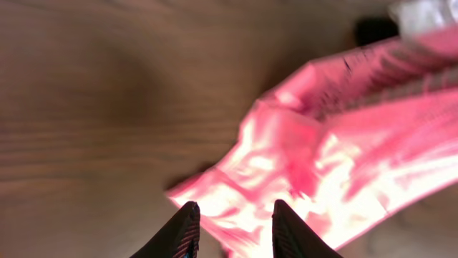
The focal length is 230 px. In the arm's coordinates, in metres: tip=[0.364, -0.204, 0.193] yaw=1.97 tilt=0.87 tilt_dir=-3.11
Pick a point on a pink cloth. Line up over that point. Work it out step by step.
Pink cloth: at (346, 150)
Going straight down, the gripper lands at: (162, 211)
Error right in the picture ≈ 0.169 m
Error up in the picture ≈ 0.063 m
Picture right, in the arm's axes = (cos(yaw), sin(yaw)) = (cos(1.97), sin(1.97)) = (-0.389, 0.921)
Picture up, in the arm's axes = (-sin(yaw), cos(yaw)) = (-0.921, -0.389)
Move = error right * picture right + error up * picture up = 0.169 * (-0.389, 0.921) + 0.063 * (-0.921, -0.389) = (-0.124, 0.131) m
New position = tip + move = (0.364, -0.204) + (-0.124, 0.131) = (0.240, -0.073) m
Length of the move = sqrt((-0.124)^2 + 0.131^2) = 0.180 m
Lined up to begin with (within 0.02 m)? 0.180 >= 0.02, so no
